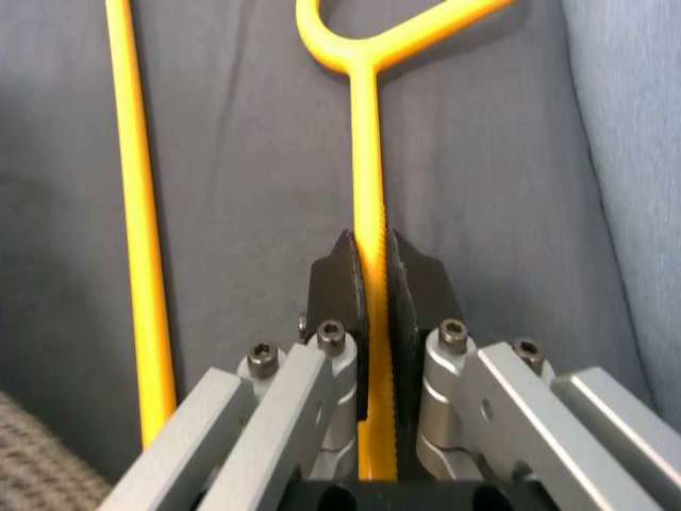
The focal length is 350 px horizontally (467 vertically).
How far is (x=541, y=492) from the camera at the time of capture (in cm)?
5.8

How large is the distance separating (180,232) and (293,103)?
0.07 metres

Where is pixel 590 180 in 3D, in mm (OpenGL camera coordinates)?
(111, 25, -150)

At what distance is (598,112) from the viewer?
0.471 ft

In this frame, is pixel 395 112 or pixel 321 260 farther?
pixel 395 112

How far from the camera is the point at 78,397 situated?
0.14 metres

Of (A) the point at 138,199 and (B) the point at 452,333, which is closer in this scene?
(B) the point at 452,333

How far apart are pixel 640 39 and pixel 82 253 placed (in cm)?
23.3

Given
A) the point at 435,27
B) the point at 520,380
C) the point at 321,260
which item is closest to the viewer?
the point at 520,380

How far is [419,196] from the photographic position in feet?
0.52

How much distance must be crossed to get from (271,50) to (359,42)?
0.151 ft

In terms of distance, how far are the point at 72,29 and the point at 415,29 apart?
0.18 m

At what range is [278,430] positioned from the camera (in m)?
0.06

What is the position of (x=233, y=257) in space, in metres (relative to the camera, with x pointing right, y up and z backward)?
(-0.045, 0.000, -0.150)

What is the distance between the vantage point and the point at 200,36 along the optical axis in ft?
0.60

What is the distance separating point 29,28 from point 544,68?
26.9 centimetres

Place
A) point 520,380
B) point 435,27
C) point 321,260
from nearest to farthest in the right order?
1. point 520,380
2. point 321,260
3. point 435,27

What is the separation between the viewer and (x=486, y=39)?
6.83 inches

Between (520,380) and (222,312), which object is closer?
(520,380)

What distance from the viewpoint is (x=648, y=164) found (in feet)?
0.40

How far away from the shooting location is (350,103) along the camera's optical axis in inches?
6.57

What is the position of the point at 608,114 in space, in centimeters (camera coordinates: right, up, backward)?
(11.1, 4.3, -13.9)

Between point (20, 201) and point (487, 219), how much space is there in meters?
0.21
